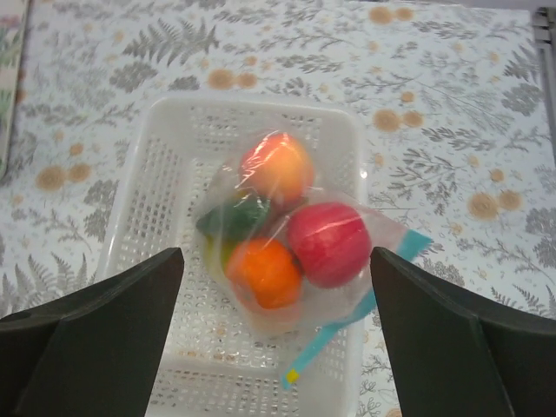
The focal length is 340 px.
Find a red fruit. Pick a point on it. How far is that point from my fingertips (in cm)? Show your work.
Where the fingertips would meet: pixel (275, 256), depth ≈ 14.9 cm
Red fruit: pixel (328, 239), depth ≈ 27.0 cm
Ahead = object depth - fingertip depth = 27.0 - 14.9 = 12.1 cm
Right of the fingertips ≈ 4.1 cm
Down from the fingertips ≈ 0.2 cm
Distance = √(ahead² + right² + down²) = √(12.1² + 4.1² + 0.2²) = 12.8 cm
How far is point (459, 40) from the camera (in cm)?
55.4
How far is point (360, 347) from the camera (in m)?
0.318
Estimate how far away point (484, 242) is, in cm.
45.6
